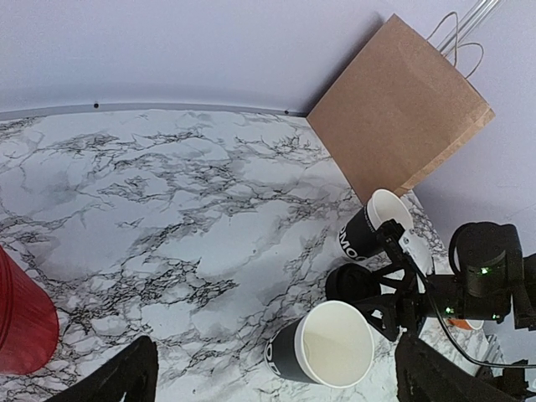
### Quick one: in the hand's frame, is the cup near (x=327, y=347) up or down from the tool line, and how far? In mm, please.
Go 174 mm down.

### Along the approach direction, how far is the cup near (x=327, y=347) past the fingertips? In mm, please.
About 131 mm, forward only.

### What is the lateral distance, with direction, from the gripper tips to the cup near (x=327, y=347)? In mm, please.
Approximately 59 mm right.

